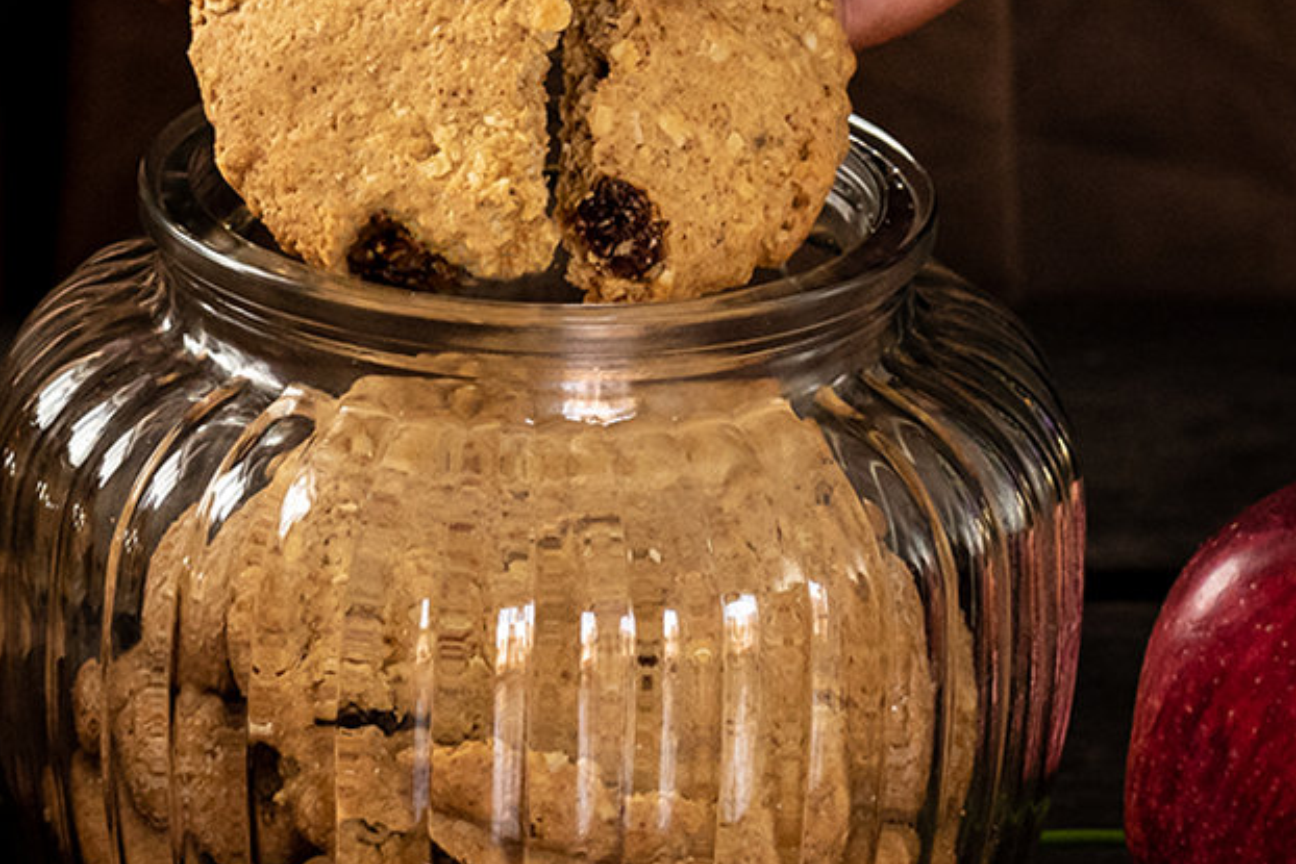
the jar rim at (532, 313) measured length (m): 0.110
